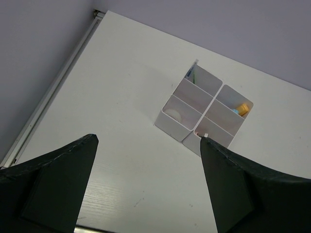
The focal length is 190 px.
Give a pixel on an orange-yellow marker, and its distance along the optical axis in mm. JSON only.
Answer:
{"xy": [241, 107], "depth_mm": 496}

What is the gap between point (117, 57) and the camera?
61.1 cm

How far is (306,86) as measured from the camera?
0.86m

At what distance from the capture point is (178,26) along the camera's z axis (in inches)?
28.50

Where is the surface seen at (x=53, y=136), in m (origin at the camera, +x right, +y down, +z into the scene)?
(-0.232, 0.042, 0.431)

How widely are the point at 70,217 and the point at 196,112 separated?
1.329 ft

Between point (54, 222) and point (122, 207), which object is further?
point (122, 207)

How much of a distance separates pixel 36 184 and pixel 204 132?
1.551ft

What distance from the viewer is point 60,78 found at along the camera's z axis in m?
0.52

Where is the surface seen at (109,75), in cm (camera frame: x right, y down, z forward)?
(-13.6, -12.7, 56.4)

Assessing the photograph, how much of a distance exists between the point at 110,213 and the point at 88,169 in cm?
30.7

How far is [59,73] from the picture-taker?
53.6cm

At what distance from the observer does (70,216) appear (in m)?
0.11

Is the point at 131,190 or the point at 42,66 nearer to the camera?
the point at 131,190

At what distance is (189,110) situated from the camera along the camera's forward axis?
484 millimetres

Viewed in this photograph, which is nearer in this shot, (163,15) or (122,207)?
(122,207)

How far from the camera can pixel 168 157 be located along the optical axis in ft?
1.61

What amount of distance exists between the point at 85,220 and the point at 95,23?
2.070ft
